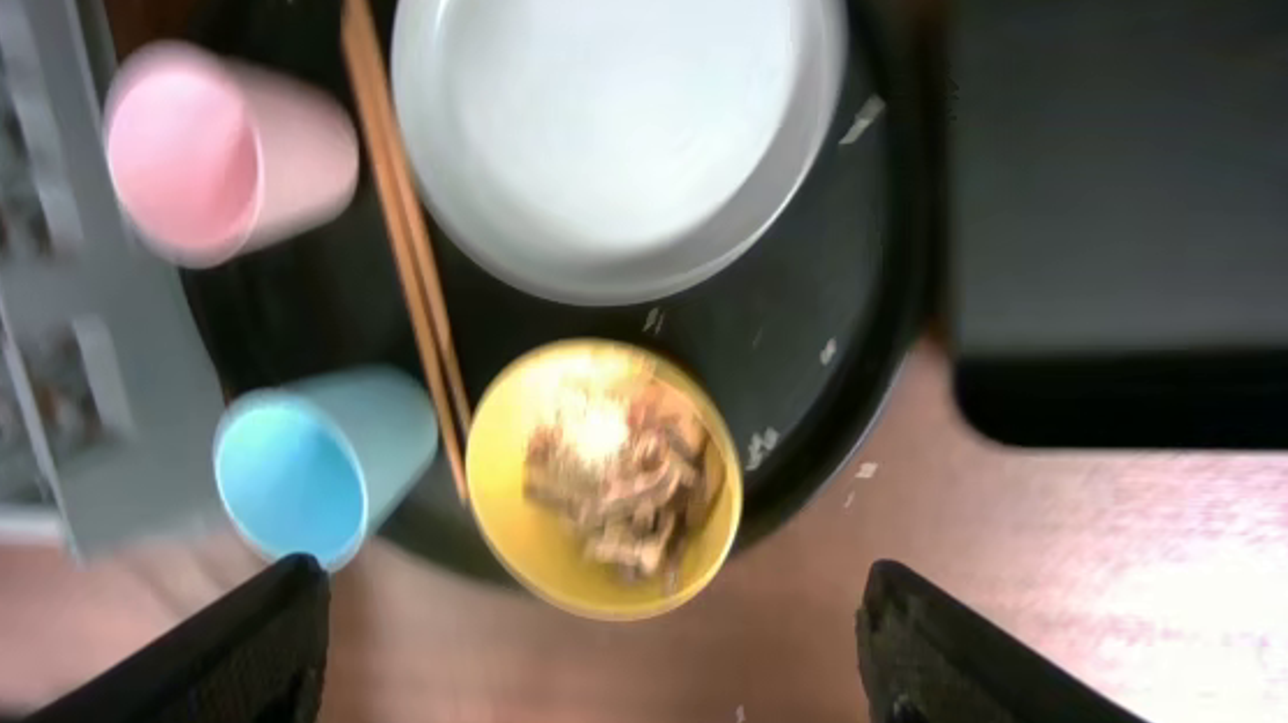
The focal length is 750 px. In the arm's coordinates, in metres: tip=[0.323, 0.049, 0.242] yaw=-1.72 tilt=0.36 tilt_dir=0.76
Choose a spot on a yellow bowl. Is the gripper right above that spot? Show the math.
Yellow bowl: pixel (536, 545)
Spot straight below the gripper: (754, 289)
Error right in the picture: about -0.093 m
Error up in the picture: about -0.125 m
Picture right, in the arm's axes = (cos(yaw), sin(yaw)) = (cos(-1.72), sin(-1.72)) = (-0.149, -0.989)
Picture up, in the arm's axes = (-sin(yaw), cos(yaw)) = (0.989, -0.149)
Move = error right * picture right + error up * picture up = -0.093 * (-0.149, -0.989) + (-0.125) * (0.989, -0.149) = (-0.110, 0.111) m
New position = tip + move = (0.323, 0.049) + (-0.110, 0.111) = (0.213, 0.160) m
Length of the move = sqrt((-0.110)^2 + 0.111^2) = 0.156 m
Lined up (within 0.02 m)? 0.156 >= 0.02, so no
